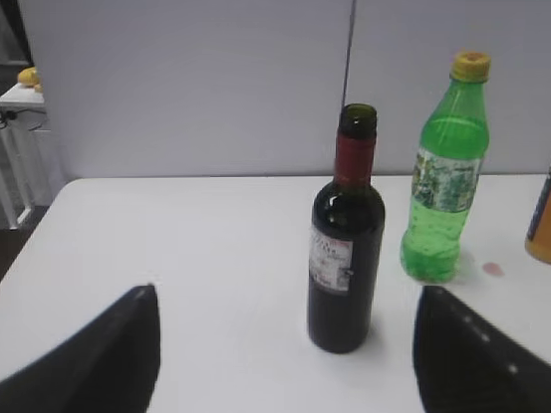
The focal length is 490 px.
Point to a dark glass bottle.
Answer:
(345, 241)

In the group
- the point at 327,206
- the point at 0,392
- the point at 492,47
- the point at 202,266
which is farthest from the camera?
the point at 492,47

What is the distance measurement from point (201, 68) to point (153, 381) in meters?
0.573

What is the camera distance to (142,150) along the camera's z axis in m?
0.697

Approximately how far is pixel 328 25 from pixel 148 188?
0.323m

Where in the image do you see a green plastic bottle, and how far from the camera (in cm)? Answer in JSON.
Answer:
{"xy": [443, 172], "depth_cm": 45.3}

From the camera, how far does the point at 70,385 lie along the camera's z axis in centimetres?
7.7

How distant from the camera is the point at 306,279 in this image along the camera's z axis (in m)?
0.528

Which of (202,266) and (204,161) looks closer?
(202,266)

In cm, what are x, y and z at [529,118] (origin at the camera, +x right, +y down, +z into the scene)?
(36.1, -12.5, 69.7)

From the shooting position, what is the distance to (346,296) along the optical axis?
414mm

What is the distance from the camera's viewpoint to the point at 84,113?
0.663 metres

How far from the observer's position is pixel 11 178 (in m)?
1.726

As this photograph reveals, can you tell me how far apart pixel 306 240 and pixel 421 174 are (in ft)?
0.554

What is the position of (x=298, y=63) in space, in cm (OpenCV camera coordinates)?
(3.0, -19.0, 64.4)

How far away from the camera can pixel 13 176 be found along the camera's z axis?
1.741m

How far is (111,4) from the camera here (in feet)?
1.931

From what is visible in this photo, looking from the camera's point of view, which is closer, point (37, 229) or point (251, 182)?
point (37, 229)

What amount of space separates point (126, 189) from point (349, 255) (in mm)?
391
